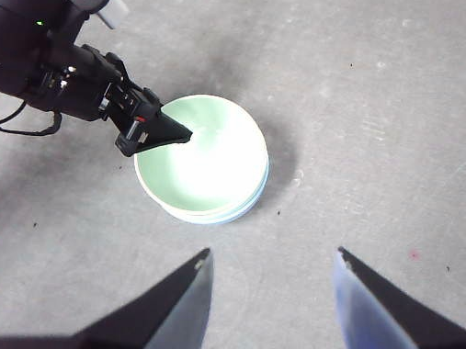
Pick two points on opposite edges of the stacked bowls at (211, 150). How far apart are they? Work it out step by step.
Real span ≈ 13.8 cm
Edge pixels: (174, 215), (238, 105)
Span in pixels = √((238 - 174)² + (215 - 105)²) = 127 px
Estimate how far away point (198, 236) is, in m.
0.484
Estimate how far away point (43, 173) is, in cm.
53.6
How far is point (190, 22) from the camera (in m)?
0.627
